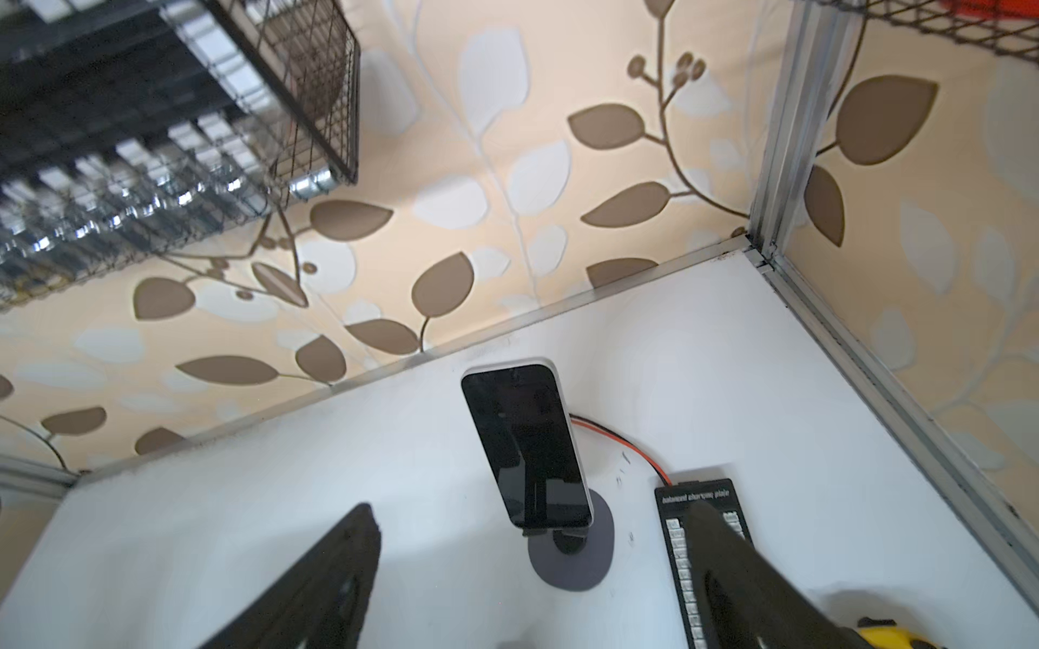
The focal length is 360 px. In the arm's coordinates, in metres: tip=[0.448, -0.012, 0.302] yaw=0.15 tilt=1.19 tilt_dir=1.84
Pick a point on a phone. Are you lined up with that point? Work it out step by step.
Phone: pixel (514, 397)
Going straight down, the gripper lands at: (626, 606)
Gap right in the picture ≈ -0.045 m
Gap up in the picture ≈ 0.102 m
Picture right, in the arm's axes = (cos(yaw), sin(yaw)) = (cos(0.15), sin(0.15)) = (0.989, 0.149)
Picture up, in the arm's axes = (-sin(yaw), cos(yaw)) = (-0.149, 0.989)
Move = gap right · picture right + gap up · picture up = -0.045 · (0.989, 0.149) + 0.102 · (-0.149, 0.989) = (-0.060, 0.094) m
New position = tip + move = (0.448, -0.012) + (-0.060, 0.094) = (0.388, 0.082) m
Distance to move = √((-0.060)² + 0.094²) = 0.112 m
Lined up (within 0.02 m)? 0.112 ≥ 0.02, so no
